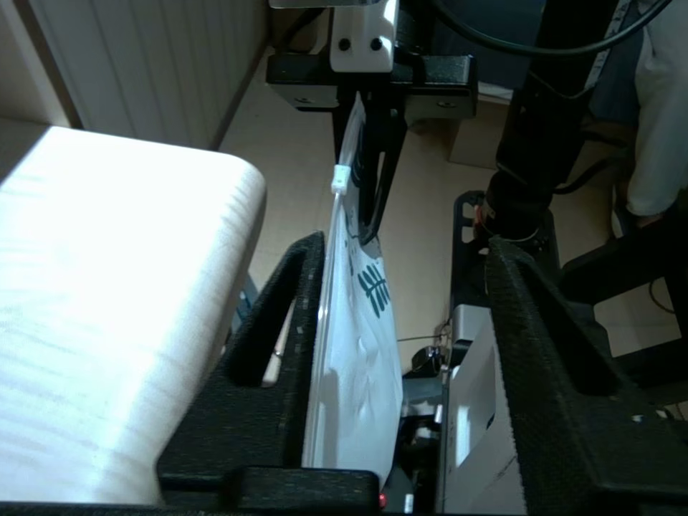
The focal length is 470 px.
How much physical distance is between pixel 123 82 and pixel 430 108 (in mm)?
875

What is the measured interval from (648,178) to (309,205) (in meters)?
1.02

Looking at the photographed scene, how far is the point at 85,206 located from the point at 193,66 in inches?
39.14

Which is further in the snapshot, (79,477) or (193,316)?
(193,316)

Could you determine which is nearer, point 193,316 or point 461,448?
point 193,316

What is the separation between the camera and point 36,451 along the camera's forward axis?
296 millimetres

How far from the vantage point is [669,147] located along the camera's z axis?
126.3 centimetres

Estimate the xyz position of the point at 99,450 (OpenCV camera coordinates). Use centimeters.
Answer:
(-15.4, 12.2, 30.1)

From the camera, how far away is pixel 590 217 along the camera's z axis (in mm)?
1591

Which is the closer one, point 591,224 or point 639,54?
point 639,54

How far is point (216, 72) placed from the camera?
57.24 inches

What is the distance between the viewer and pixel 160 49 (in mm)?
1075

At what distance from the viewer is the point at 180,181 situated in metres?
0.45

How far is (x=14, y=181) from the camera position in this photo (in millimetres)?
434

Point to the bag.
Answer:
(352,358)

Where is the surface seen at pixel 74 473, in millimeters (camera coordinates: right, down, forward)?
(-164, 132, 291)

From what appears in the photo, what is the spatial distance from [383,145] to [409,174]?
4.630ft

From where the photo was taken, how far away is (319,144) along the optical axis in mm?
1676
